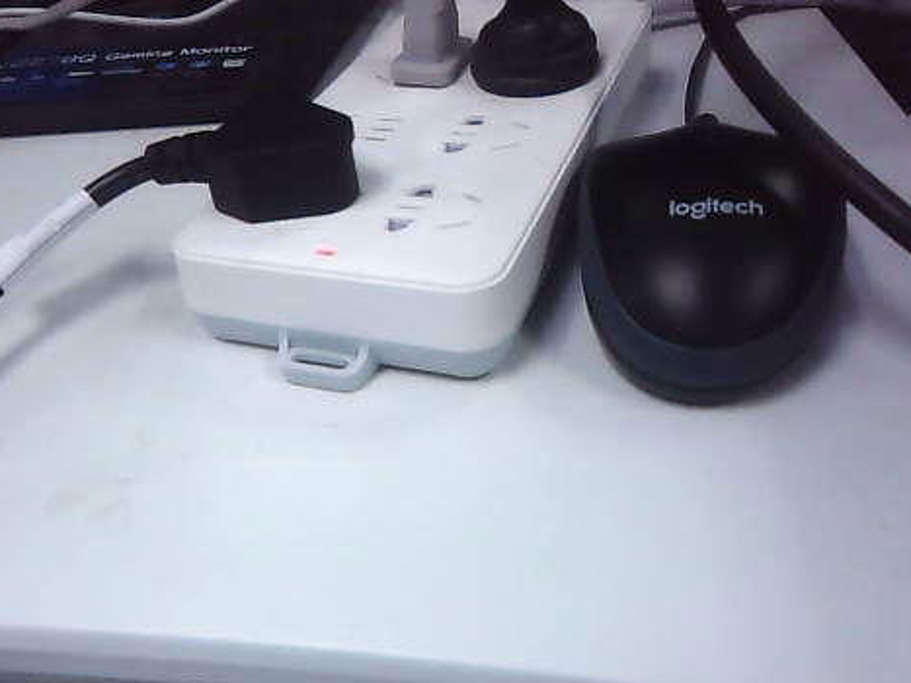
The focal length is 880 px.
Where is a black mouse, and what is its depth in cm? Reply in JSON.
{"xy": [711, 242], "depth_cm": 19.1}
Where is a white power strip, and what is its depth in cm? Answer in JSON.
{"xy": [408, 217], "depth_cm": 21.9}
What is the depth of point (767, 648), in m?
0.16
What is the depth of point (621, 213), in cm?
20.4
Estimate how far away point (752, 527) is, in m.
0.17
